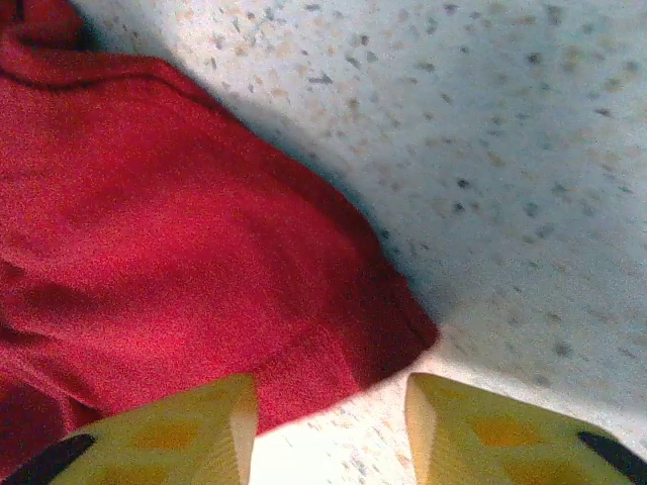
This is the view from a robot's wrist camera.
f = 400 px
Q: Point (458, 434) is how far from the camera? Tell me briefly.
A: About 6.2 cm from the camera.
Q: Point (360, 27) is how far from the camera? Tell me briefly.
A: About 7.9 cm from the camera.
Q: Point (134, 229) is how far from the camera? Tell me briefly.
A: About 11.5 cm from the camera.
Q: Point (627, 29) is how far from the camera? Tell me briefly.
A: About 6.4 cm from the camera.
